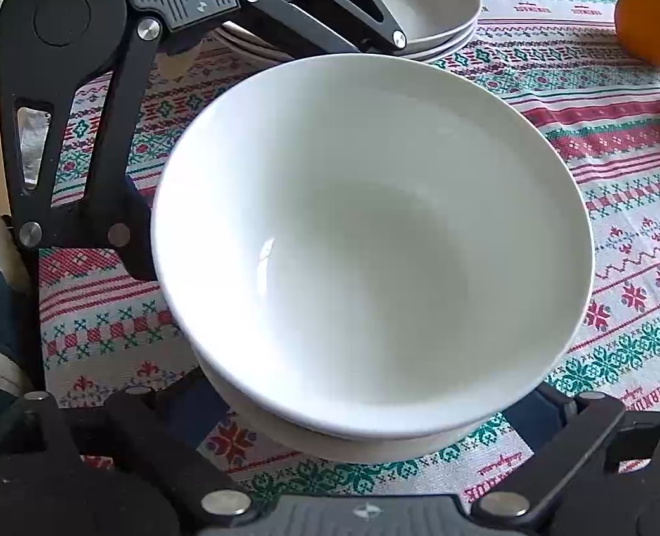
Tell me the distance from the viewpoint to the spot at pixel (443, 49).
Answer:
Somewhere near 23.5cm.
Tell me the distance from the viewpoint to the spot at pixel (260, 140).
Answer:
Somewhere near 12.5cm.
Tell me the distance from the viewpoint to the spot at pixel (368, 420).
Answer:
Somewhere near 8.4cm.
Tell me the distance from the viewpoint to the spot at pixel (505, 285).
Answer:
Somewhere near 12.2cm.
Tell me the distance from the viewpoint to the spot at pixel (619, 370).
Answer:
Somewhere near 18.3cm.
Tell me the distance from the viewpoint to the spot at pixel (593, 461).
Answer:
Somewhere near 6.8cm.
